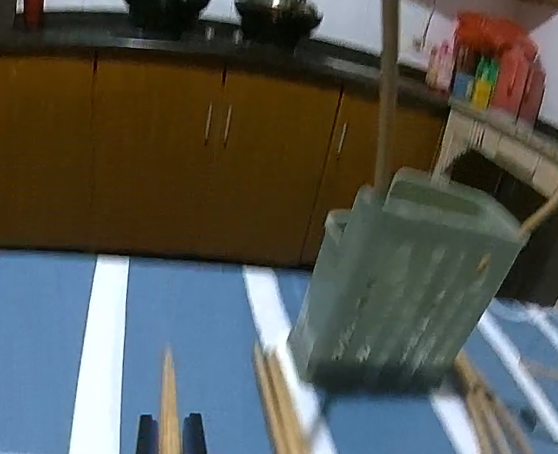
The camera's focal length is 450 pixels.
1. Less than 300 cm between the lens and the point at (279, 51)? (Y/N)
Y.
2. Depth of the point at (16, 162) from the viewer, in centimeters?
Around 125 cm.
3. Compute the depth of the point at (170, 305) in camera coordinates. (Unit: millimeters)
Depth: 347 mm.
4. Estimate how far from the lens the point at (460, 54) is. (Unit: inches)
Close to 77 in.
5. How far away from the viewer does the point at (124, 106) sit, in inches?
Somewhere near 50 in.
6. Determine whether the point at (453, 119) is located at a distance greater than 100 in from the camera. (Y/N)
N.
